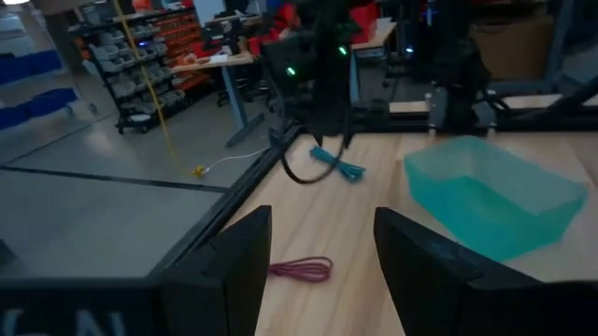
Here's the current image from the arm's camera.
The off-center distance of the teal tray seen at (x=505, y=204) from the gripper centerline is 0.282 meters right.
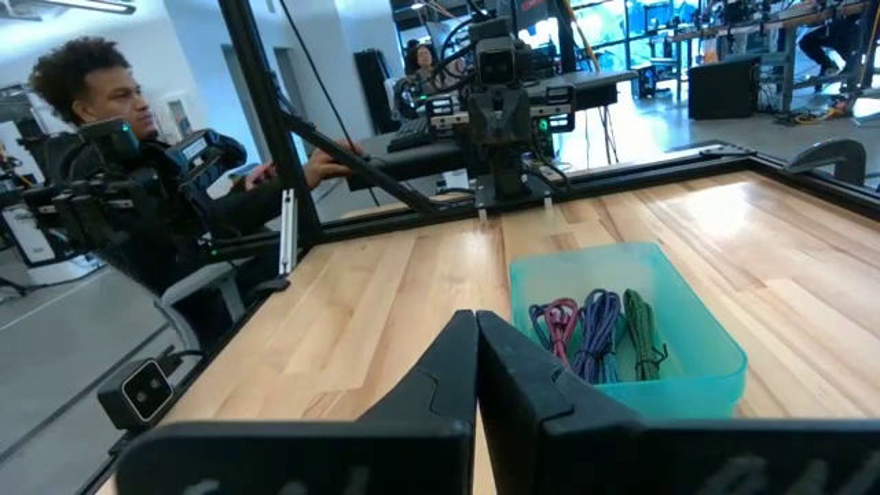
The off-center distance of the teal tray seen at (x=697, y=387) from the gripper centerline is 0.125 meters right.
